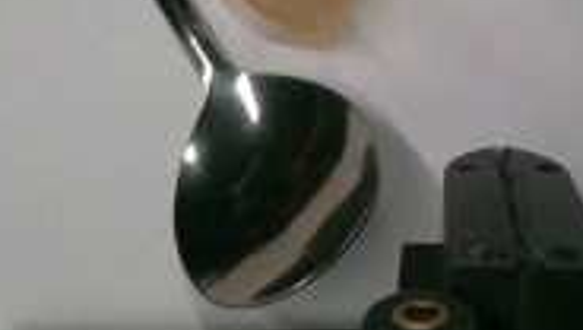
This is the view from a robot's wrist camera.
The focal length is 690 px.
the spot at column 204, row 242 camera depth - 0.118 metres
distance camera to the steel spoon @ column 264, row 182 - 0.117 metres
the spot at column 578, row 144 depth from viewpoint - 0.110 metres
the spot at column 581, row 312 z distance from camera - 0.067 metres
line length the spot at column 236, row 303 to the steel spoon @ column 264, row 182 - 0.020 metres
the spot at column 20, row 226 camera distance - 0.138 metres
